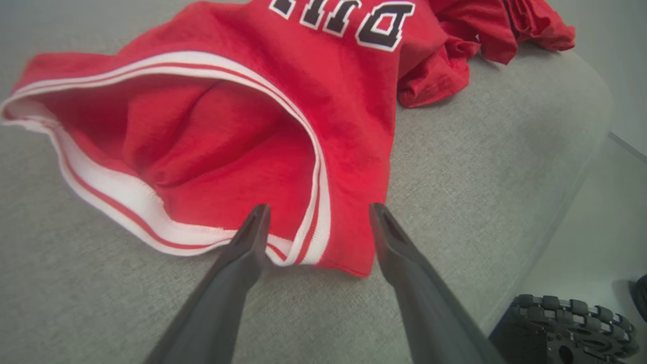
The range from the camera to the point at column 322, row 292 is 13.5 cm.
In camera coordinates, the point at column 80, row 86 has a depth of 11.2 cm.
The point at column 245, row 174 and the point at column 366, row 156 are 7.1 cm apart.
The camera sees the point at column 245, row 174 at a depth of 14.7 cm.
Relative to the point at column 93, row 138, the point at column 472, row 160 is further back by 7.4 cm.
A string stretched from the point at column 80, row 86 to the point at column 322, row 292 would measure 15.7 cm.
The point at column 144, row 208 and the point at column 93, row 138 sit about 4.8 cm from each other.
The estimated depth of the point at column 144, row 208 from the camera is 12.0 cm.
